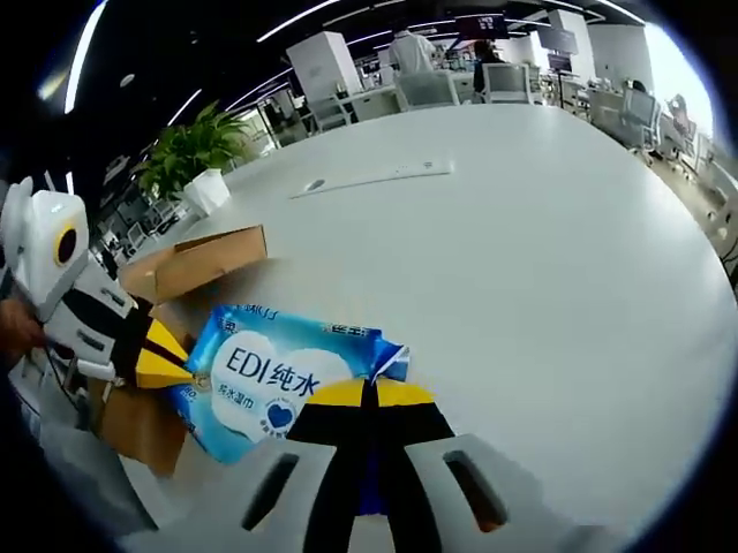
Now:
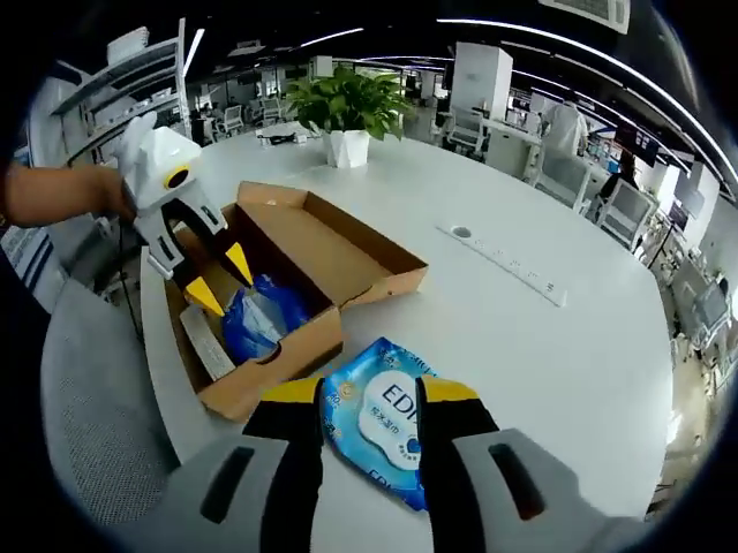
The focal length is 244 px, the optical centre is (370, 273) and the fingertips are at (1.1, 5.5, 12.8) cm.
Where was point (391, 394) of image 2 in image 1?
[235, 361]
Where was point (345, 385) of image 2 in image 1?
[200, 376]
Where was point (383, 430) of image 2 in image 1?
[237, 409]
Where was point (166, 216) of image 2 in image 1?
[72, 306]
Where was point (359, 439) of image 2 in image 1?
[224, 433]
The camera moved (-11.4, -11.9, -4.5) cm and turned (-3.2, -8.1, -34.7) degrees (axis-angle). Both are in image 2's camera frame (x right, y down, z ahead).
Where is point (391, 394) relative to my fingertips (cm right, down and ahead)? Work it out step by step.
Match in image 1: (235, 361)
Lens distortion: too large to triangulate
Depth: about 21.1 cm
Right of the camera: about 2.0 cm
Down from the camera: about 11.6 cm
Offset = (right, down, depth) - fingertips = (2.0, 11.6, 21.1) - (1.1, 5.5, 12.8) = (0.9, 6.1, 8.3) cm
Between the fingers? no
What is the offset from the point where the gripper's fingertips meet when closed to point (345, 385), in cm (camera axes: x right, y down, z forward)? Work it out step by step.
Match in image 1: (200, 376)
Lens distortion: too large to triangulate
Depth: about 21.7 cm
Right of the camera: about -2.4 cm
Down from the camera: about 10.9 cm
Offset = (right, down, depth) - fingertips = (-2.4, 10.9, 21.7) - (1.1, 5.5, 12.8) = (-3.5, 5.4, 8.9) cm
Between the fingers? no
